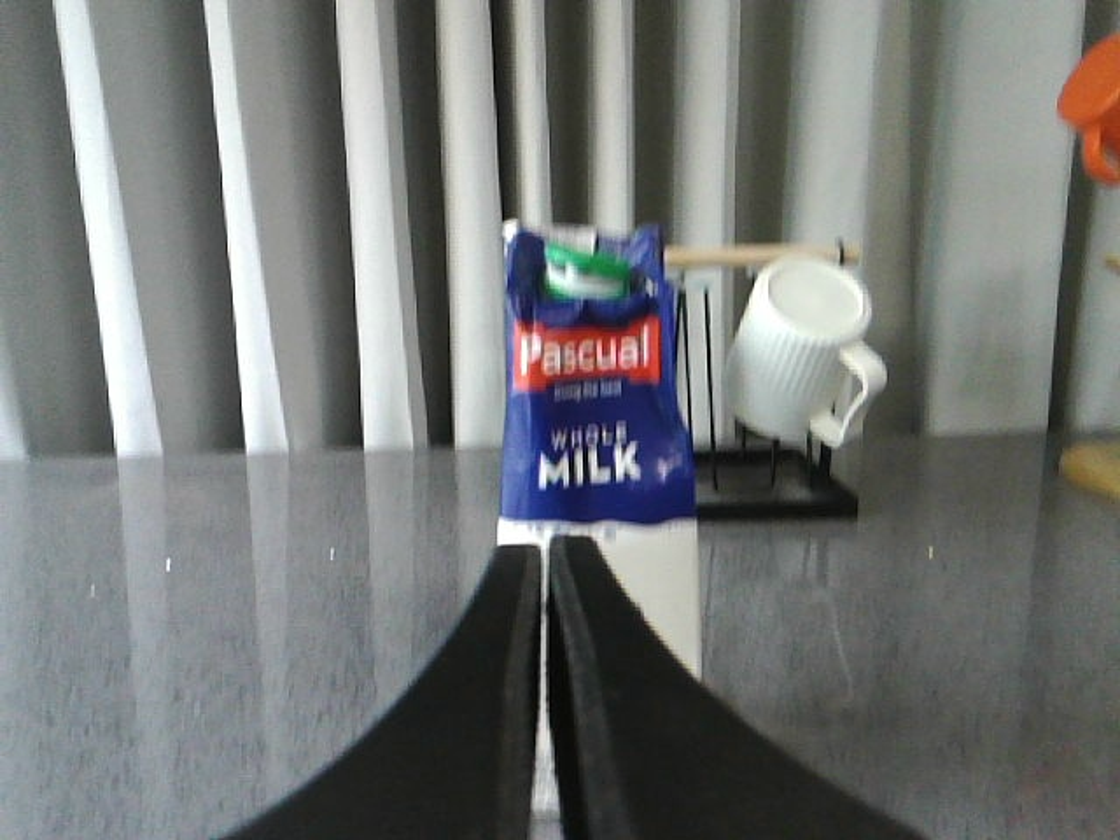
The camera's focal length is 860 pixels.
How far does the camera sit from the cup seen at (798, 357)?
Estimated at 540 mm.
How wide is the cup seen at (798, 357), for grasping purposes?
It measures about 97 mm.
